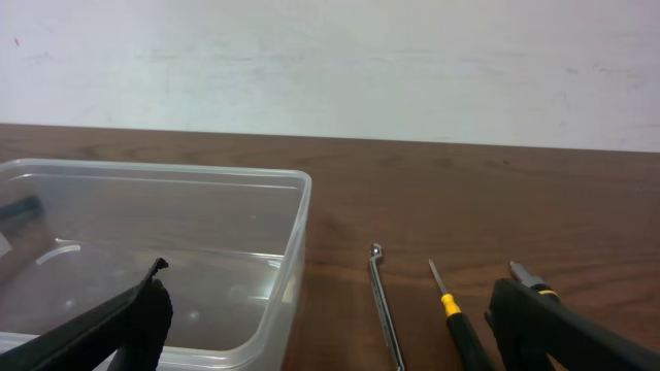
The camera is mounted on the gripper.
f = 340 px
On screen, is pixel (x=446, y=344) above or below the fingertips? below
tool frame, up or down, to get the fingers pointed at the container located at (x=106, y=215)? down
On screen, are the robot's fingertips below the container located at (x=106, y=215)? yes
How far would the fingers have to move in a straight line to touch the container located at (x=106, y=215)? 0.36 meters
